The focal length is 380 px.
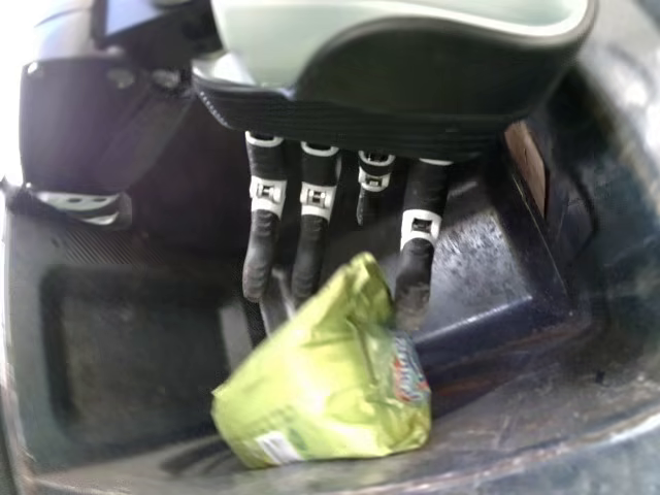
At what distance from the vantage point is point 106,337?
248 millimetres

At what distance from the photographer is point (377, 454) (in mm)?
85

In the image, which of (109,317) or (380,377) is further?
(109,317)

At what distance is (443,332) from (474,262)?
0.247ft

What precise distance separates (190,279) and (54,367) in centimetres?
17.0

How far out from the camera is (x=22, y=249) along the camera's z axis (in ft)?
0.66

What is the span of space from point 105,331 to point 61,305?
4.3 centimetres

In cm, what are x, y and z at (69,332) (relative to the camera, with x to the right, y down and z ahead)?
(-19.7, 7.9, 21.8)

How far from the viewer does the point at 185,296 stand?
1.124 feet

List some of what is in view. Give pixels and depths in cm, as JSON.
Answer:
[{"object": "packet", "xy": [319, 387], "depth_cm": 9.3}]

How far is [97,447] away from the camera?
7.95 inches

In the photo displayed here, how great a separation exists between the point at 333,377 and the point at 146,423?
0.25 m

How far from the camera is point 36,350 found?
18.9 cm

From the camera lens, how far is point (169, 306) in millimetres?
320

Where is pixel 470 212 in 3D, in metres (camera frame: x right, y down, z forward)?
(0.119, -0.009, 0.344)

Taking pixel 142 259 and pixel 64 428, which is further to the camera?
pixel 142 259

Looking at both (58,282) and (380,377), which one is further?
(58,282)

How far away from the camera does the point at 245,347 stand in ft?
1.31
